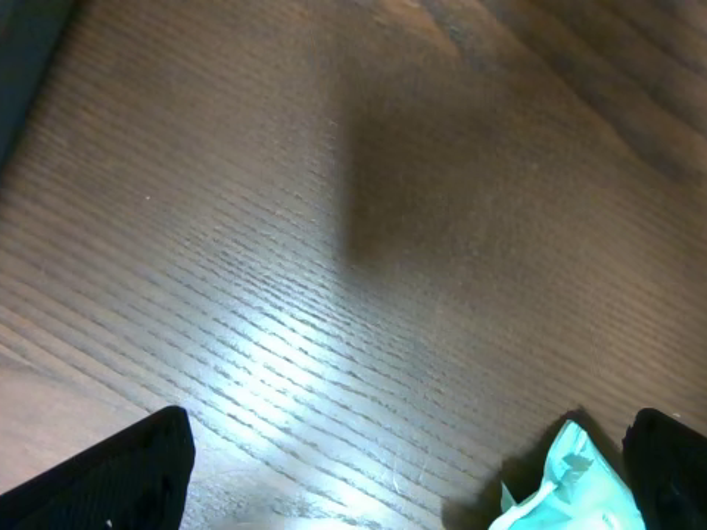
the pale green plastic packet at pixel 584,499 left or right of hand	right
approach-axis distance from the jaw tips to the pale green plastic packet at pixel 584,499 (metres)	0.056
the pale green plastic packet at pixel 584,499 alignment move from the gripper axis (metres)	right: 0.070 / down: 0.092
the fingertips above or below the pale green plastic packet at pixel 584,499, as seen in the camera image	above
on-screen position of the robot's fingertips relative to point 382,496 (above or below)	above
